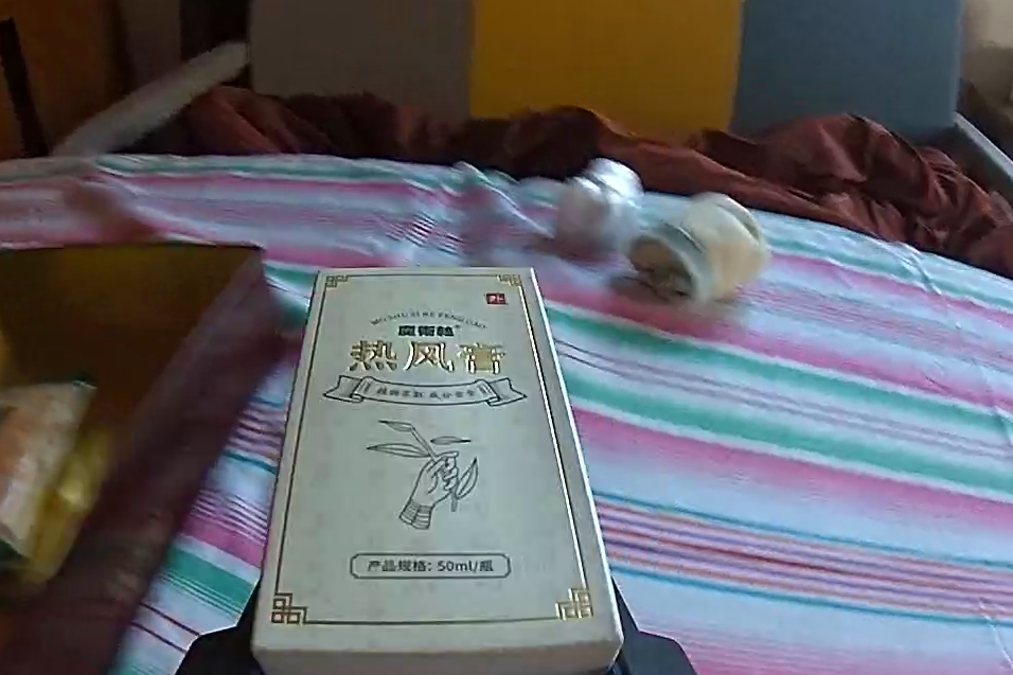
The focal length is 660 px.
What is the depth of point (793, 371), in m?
0.285
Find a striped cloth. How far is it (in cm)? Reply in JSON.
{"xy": [910, 484], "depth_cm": 23.1}
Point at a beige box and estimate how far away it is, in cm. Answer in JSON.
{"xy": [433, 584], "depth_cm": 9.4}
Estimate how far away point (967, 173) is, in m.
0.660
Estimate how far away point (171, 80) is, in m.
0.807
